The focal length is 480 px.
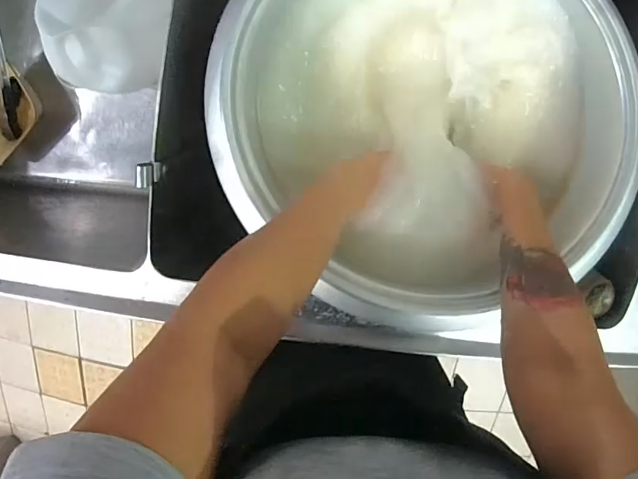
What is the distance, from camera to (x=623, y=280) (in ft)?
1.492

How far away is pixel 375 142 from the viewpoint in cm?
52.8

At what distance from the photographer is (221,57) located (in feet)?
1.316

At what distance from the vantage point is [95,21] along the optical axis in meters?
0.463

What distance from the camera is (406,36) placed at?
49.5 centimetres

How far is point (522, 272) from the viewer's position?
36.9 cm

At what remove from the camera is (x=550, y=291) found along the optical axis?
342mm

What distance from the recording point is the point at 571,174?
51.2cm
